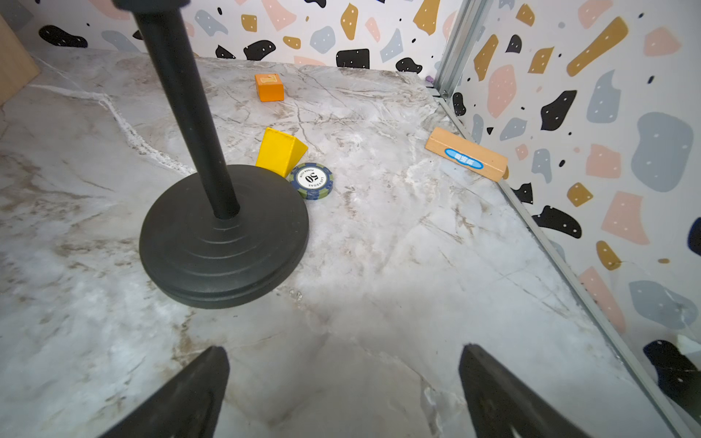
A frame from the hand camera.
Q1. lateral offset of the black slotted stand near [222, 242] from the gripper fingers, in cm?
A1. Approximately 8.1 cm to the left.

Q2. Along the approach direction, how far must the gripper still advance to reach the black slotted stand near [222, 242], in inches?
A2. 2.9 in.

